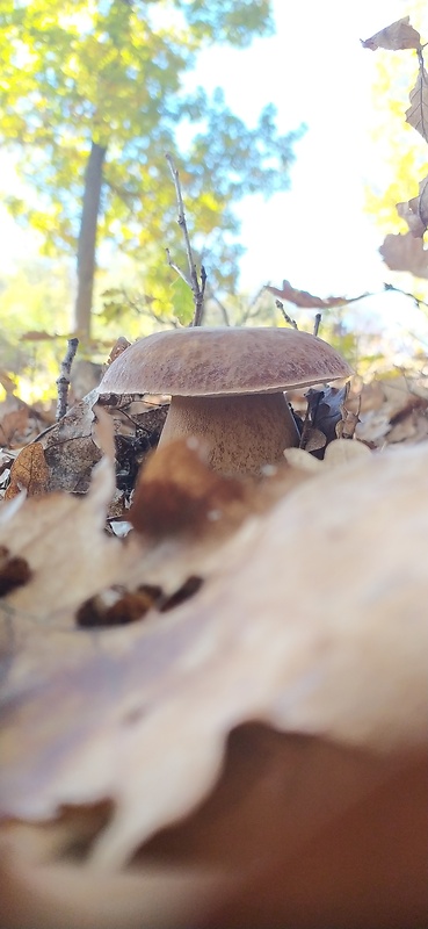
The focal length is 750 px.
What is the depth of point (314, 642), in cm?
13.5
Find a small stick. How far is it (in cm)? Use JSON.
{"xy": [188, 250], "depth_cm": 46.6}
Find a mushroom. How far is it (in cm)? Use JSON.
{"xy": [227, 387], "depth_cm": 31.7}
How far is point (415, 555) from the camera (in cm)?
13.7
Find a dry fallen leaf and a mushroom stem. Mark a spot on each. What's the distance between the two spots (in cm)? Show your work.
Dry fallen leaf: pixel (309, 297), depth: about 42.1 cm
Mushroom stem: pixel (234, 429), depth: about 38.6 cm
Gap in the image plane: about 8.6 cm
Depth gap = 42.1 - 38.6 = 3.5 cm
Straight-line distance = sqrt(gap in the image plane^2 + depth gap^2) = sqrt(8.6^2 + 3.5^2) = 9.3 cm
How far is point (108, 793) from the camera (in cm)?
13.8
